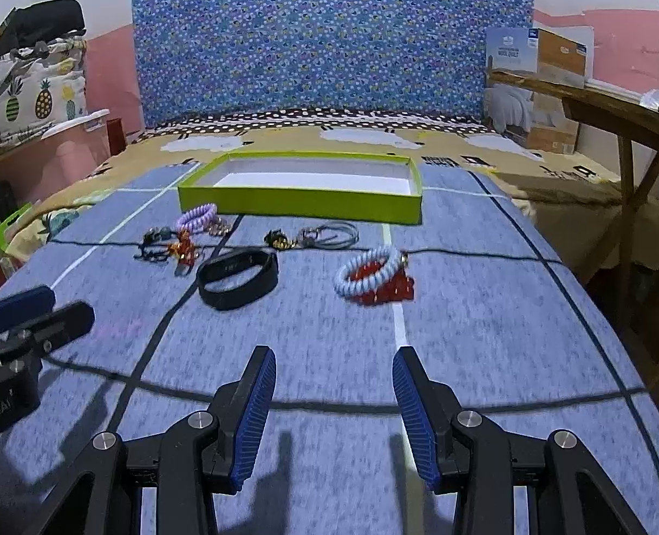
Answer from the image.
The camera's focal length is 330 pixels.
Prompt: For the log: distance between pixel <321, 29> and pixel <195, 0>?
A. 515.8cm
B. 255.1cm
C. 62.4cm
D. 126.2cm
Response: C. 62.4cm

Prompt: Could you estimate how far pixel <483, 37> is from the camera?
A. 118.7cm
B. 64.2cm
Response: A. 118.7cm

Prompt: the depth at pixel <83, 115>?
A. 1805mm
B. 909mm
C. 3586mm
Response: B. 909mm

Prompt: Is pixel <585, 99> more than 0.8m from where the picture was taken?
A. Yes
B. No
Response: B. No

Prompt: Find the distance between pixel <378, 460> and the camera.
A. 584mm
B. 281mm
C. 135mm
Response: C. 135mm

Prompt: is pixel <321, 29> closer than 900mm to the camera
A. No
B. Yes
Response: A. No

